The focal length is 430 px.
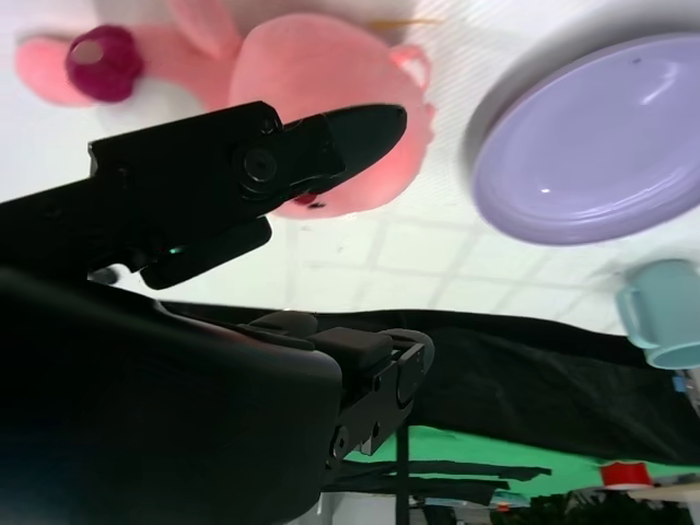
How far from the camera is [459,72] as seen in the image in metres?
0.283

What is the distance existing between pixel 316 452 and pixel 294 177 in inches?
2.13

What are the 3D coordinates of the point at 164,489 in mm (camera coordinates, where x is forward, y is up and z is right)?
(60, -32, -27)

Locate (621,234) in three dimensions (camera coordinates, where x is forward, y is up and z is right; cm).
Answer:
(38.9, 2.8, 24.4)

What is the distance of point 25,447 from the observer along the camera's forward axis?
4.9cm

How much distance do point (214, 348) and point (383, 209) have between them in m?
0.345

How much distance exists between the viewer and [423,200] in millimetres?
391

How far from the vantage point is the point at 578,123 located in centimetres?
30.9

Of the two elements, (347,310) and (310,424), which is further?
(347,310)

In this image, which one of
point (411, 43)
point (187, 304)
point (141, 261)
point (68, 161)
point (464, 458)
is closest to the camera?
point (141, 261)

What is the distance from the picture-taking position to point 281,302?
1.823 ft

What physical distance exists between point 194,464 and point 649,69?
1.100ft

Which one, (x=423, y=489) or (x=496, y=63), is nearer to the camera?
(x=496, y=63)

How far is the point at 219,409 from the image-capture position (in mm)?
66

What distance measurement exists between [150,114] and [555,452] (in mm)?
935

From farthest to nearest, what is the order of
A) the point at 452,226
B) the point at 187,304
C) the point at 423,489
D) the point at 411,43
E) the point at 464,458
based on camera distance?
the point at 423,489 → the point at 464,458 → the point at 187,304 → the point at 452,226 → the point at 411,43

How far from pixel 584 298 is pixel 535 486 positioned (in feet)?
3.041

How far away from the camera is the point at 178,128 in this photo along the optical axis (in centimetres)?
7.3

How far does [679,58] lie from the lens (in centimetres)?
26.3

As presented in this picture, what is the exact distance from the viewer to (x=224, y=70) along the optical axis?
275mm

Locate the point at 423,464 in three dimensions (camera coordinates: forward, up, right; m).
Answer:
(1.025, -0.475, 0.168)

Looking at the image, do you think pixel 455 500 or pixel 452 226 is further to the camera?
pixel 455 500

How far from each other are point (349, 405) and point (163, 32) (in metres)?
0.260
